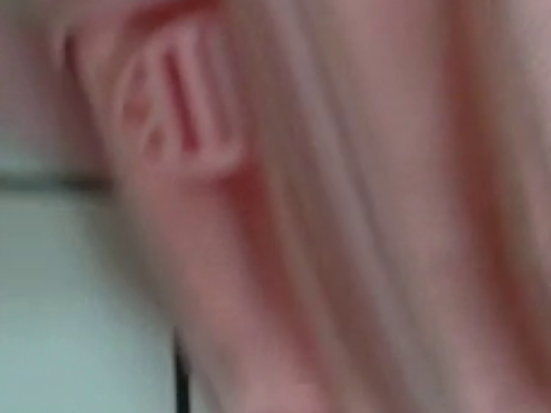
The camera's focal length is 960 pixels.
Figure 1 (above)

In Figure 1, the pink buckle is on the left.
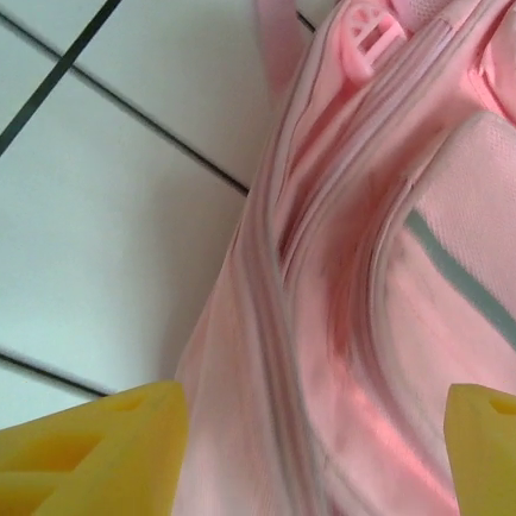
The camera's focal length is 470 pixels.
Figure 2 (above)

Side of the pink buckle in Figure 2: right.
